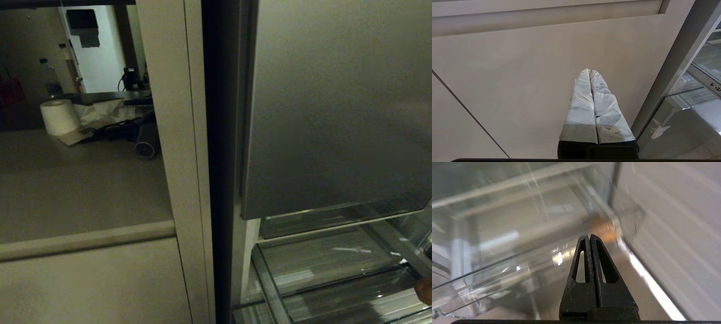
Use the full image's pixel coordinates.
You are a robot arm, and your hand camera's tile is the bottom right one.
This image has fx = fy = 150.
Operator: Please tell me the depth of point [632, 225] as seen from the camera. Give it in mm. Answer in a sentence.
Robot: Point [632, 225] has a depth from the camera of 335 mm.
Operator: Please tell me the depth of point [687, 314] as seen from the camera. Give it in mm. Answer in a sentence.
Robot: Point [687, 314] has a depth from the camera of 293 mm.
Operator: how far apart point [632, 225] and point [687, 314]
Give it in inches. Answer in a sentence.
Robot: The distance from point [632, 225] to point [687, 314] is 8.4 in.
